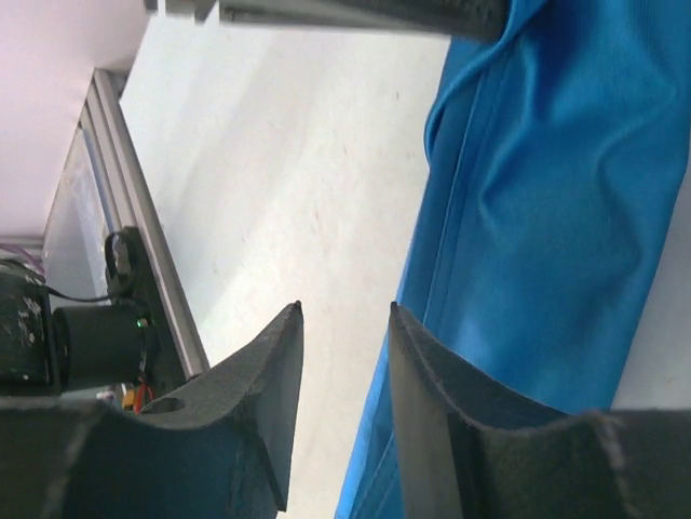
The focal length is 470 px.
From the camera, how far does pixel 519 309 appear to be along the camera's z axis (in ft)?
0.515

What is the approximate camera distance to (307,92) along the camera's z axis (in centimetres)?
24.9

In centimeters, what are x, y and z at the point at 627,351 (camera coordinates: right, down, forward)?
(8.5, 2.8, 13.8)

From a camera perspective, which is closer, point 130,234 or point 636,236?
point 636,236

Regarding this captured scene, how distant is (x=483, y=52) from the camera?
0.504 ft

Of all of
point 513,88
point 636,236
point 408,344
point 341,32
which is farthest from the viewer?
point 341,32

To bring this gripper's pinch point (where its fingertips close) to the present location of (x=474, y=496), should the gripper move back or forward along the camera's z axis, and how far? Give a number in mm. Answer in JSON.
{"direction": "back", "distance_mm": 93}

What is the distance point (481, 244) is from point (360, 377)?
8.9cm

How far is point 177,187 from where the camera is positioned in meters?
0.357

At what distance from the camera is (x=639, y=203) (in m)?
0.132

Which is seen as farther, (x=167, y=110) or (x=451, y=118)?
(x=167, y=110)

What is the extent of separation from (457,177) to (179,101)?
26.7 cm

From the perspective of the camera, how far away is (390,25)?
124 millimetres

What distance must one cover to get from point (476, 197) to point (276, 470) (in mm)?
117

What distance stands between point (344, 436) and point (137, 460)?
0.197 meters

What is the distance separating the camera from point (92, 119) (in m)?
0.500

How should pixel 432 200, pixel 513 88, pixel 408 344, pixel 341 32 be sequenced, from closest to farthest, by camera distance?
pixel 408 344
pixel 513 88
pixel 432 200
pixel 341 32

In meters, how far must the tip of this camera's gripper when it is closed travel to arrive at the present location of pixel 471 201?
0.063

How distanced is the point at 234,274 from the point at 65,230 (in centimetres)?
38.4

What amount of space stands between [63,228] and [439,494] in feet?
2.047

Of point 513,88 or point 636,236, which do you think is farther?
point 513,88

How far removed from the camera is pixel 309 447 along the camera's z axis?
243 mm

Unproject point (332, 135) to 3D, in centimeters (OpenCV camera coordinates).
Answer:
(-0.7, -6.2, 23.5)

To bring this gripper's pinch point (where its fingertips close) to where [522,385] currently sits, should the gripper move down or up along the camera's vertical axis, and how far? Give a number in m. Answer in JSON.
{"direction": "down", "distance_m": 0.025}

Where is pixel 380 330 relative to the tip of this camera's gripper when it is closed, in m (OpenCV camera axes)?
(0.016, 0.015, 0.060)

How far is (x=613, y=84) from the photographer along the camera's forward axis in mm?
134

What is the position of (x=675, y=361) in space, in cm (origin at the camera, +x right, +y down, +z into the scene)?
(9.4, 2.9, 13.1)
